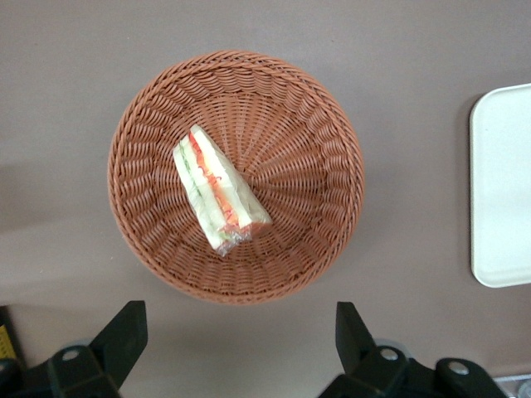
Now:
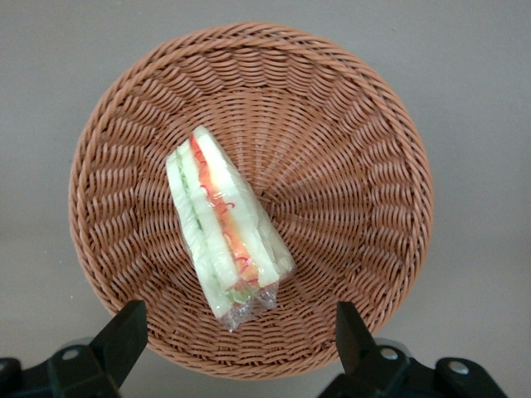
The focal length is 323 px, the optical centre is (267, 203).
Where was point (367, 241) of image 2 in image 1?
[325, 200]
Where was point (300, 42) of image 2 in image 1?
[259, 61]
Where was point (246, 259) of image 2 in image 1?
[230, 211]
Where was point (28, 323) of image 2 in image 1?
[82, 279]
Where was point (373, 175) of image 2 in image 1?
[324, 150]
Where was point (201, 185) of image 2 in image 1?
[198, 166]
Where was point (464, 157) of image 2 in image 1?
[394, 132]
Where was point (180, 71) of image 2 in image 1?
[177, 87]
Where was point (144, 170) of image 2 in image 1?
[157, 159]
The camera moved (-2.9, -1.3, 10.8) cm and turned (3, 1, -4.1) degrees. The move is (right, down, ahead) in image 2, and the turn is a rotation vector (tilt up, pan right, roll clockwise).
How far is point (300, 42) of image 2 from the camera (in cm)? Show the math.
Same point in image 1: (259, 61)
Lens distortion: small
Without the rotation = (259, 61) rotated by (-3, -1, 4.1) degrees = (263, 80)
Disparity in y = 80 - 42 = 38 px
Pixels from centre = 80 - 203 = -123 px
Depth = (focal length * move down - pixels from centre * move ahead) / disparity = (323 * (-1.3) - (-123) * 10.8) / 38 = (-419.9 - (-1328.4)) / 38 = 908.5 / 38 = 23.9 cm
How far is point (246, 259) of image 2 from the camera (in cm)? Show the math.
Same point in image 1: (230, 211)
Lens distortion: small
Without the rotation = (230, 211) rotated by (-3, -1, 4.1) degrees = (223, 225)
Disparity in y = 225 - 259 = -34 px
Pixels from centre = 225 - 203 = 22 px
Depth = (focal length * move down - pixels from centre * move ahead) / disparity = (323 * (-1.3) - 22 * 10.8) / (-34) = (-419.9 - 237.6) / (-34) = -657.5 / (-34) = 19.3 cm
